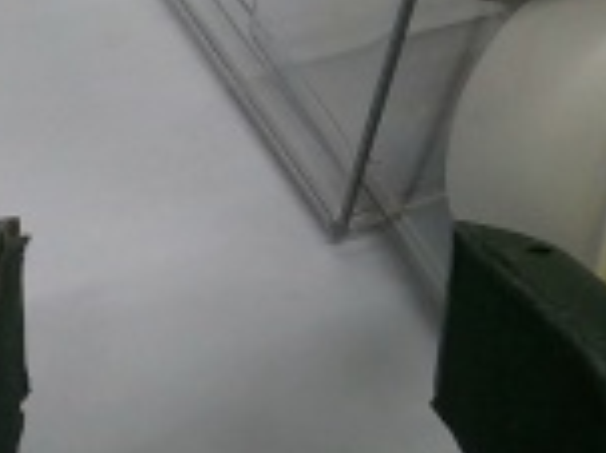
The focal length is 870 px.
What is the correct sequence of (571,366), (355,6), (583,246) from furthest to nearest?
(355,6) → (583,246) → (571,366)

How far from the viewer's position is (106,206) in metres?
0.15

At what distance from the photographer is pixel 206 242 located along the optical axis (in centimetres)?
14.7

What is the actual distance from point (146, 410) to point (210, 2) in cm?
9.7

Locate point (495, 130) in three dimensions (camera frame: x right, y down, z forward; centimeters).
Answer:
(2.4, -1.2, 11.9)

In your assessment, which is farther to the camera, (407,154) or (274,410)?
(407,154)

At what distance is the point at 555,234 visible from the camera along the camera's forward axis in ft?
0.36

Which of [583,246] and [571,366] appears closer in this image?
[571,366]

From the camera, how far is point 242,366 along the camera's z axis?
0.13 metres

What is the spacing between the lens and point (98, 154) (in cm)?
15.6

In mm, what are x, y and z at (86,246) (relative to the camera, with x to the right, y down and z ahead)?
(-36, 3, 143)

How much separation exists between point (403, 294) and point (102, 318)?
49 mm

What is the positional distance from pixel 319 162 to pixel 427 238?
0.078ft

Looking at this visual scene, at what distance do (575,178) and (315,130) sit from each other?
6.7 cm

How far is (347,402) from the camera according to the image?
0.13m

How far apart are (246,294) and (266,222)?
0.02m

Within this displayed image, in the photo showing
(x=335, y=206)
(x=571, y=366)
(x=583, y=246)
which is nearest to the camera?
(x=571, y=366)

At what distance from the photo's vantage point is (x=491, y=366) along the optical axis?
3.49 inches

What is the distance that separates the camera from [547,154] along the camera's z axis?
11.2 centimetres

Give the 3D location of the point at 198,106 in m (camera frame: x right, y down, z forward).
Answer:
(-0.020, -0.023, 0.167)

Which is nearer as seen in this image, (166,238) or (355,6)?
(166,238)

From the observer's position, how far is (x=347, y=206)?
0.14m
